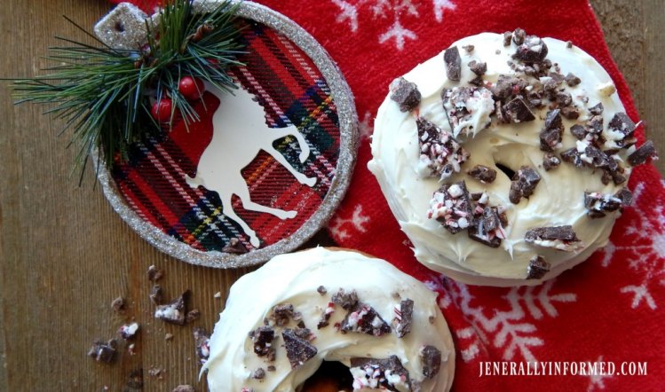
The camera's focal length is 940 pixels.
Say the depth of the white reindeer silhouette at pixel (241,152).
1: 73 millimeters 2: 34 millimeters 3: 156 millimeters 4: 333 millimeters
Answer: 4: 333 millimeters
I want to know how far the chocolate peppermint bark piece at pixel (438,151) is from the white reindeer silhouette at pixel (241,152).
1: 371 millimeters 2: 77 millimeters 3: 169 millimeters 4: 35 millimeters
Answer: 2: 77 millimeters
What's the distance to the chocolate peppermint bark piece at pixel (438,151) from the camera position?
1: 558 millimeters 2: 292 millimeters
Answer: 2: 292 millimeters
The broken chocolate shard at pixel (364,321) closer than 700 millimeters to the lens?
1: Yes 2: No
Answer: 1: Yes
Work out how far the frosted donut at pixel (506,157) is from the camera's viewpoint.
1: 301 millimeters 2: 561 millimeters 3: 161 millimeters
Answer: 1: 301 millimeters
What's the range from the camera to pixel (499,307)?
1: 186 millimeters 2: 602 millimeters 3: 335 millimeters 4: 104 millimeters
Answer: 3: 335 millimeters
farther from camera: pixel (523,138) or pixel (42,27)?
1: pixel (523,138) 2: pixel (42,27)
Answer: 2: pixel (42,27)
